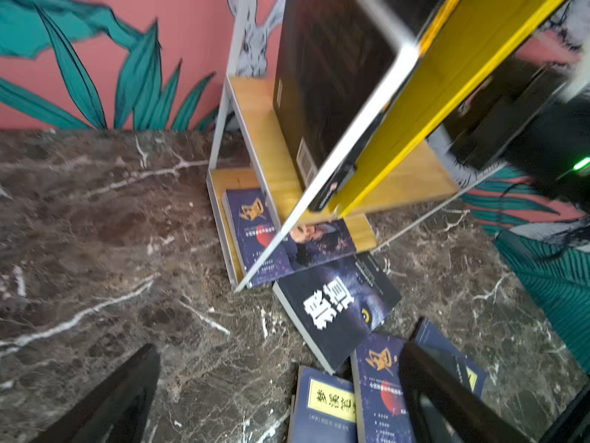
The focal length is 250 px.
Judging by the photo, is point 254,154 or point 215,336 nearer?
point 254,154

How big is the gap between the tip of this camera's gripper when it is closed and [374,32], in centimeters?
14.3

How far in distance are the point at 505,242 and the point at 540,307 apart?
0.170 meters

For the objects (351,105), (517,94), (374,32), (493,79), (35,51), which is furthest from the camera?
(35,51)

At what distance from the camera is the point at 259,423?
327 millimetres

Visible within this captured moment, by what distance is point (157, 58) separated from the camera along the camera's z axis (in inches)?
15.09

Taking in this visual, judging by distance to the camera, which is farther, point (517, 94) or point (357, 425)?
point (357, 425)

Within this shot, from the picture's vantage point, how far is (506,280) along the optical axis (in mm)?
665

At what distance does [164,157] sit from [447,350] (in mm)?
620

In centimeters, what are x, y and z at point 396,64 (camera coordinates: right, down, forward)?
(4.5, -6.6, 11.2)

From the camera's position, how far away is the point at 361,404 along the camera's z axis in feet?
1.163

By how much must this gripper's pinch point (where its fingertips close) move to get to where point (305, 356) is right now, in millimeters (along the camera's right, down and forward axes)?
(22, 145, 295)

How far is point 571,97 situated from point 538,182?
5.4 centimetres

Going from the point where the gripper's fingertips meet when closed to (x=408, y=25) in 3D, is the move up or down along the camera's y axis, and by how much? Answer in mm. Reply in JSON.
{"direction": "up", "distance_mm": 131}

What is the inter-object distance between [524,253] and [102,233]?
98.7 centimetres

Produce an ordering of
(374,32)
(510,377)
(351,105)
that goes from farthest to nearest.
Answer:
(510,377) > (351,105) > (374,32)

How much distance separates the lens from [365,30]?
126 mm

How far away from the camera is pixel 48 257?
31.1cm

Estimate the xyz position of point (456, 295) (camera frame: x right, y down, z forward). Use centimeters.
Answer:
(34.9, 14.9, 57.7)

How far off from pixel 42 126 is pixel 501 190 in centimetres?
108.2

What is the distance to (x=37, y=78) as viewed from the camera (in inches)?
13.12

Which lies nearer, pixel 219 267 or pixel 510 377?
pixel 219 267

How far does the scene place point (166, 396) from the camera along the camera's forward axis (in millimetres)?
300

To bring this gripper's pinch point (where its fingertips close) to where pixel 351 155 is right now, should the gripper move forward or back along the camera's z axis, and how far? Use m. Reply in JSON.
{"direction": "forward", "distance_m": 0.088}

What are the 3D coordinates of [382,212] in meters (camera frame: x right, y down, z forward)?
(0.205, -0.023, 0.611)

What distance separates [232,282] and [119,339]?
0.158 metres

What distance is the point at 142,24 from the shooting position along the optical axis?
33.9 centimetres
